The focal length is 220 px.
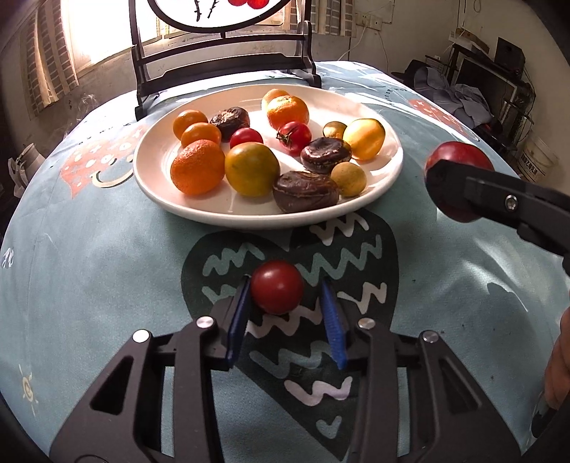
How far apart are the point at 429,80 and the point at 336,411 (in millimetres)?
1287

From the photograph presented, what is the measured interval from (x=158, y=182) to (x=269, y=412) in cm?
17.2

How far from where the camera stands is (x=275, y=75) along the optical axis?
42.8cm

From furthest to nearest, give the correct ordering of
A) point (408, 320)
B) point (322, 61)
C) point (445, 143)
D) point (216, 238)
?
point (322, 61) > point (216, 238) > point (408, 320) > point (445, 143)

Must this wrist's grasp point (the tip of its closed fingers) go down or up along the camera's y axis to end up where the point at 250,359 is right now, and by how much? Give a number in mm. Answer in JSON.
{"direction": "down", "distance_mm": 36}

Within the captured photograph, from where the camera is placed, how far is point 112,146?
0.735 feet

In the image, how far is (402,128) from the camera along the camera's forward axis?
0.830 feet

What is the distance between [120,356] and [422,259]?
183 millimetres

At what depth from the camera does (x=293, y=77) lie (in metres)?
0.398

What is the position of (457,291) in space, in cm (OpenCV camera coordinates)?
(12.7, 4.9, 11.9)

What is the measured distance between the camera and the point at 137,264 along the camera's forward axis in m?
0.128

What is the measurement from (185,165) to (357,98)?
31.9cm

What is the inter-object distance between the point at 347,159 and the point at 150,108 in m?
0.384

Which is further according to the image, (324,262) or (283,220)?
(324,262)

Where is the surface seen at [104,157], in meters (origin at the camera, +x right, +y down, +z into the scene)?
(-0.240, -0.090, 0.206)

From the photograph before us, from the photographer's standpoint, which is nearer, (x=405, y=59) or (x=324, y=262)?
(x=324, y=262)

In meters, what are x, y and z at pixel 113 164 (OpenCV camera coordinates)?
(-0.207, -0.074, 0.198)

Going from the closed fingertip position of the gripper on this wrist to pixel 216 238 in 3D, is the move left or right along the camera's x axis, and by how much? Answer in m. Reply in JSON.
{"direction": "left", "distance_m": 0.046}

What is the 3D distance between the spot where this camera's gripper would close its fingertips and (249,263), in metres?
0.026

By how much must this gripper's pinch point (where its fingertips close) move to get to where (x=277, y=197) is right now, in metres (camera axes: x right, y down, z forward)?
(-0.004, -0.052, 0.002)

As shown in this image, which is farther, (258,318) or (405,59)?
(405,59)

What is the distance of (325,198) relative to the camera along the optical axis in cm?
12.5

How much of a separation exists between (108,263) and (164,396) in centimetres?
10.4

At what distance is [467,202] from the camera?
6.5cm

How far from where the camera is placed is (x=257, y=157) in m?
0.139

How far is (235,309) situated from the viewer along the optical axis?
0.290ft

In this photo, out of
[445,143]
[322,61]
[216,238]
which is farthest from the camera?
[322,61]
